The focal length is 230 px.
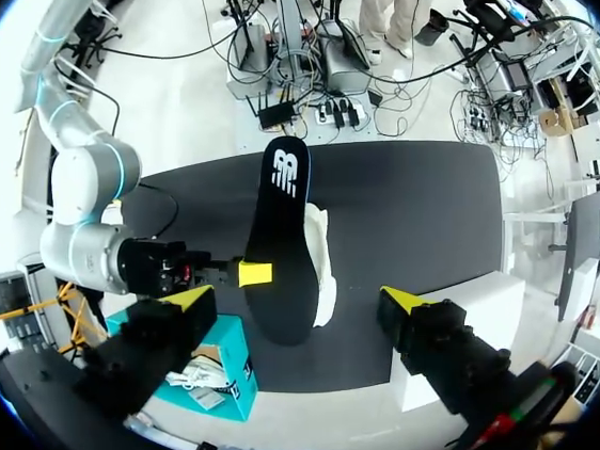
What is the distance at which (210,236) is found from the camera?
1.792 feet

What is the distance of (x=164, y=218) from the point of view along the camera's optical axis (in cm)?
55.5

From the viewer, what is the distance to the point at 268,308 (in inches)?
10.06

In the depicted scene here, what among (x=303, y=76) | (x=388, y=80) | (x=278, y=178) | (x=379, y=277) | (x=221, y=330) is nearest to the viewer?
(x=278, y=178)

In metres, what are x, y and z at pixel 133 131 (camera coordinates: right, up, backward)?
(-1.370, 0.751, -1.363)

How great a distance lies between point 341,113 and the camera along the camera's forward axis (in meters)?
1.093

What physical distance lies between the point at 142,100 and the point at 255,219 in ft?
6.485

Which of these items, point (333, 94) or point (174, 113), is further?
point (174, 113)

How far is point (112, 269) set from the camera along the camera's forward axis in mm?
196

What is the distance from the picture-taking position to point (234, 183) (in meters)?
0.535

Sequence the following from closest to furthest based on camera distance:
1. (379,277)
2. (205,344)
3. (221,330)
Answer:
(205,344) → (221,330) → (379,277)

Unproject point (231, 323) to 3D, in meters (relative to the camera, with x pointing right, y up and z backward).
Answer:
(-0.170, -0.249, -0.507)

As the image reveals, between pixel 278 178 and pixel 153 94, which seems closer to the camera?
pixel 278 178

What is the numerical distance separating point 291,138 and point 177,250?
195 millimetres

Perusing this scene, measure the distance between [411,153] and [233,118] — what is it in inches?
46.21

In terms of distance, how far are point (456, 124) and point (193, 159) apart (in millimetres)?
1841

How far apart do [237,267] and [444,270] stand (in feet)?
1.773

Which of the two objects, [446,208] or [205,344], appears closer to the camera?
[205,344]

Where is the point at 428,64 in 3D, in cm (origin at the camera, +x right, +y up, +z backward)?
(98.0, 117.6, -115.1)

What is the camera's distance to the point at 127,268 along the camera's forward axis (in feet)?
0.671

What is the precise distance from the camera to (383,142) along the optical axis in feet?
1.657

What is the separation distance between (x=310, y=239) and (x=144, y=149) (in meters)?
1.629

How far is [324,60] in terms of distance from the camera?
95.5 cm
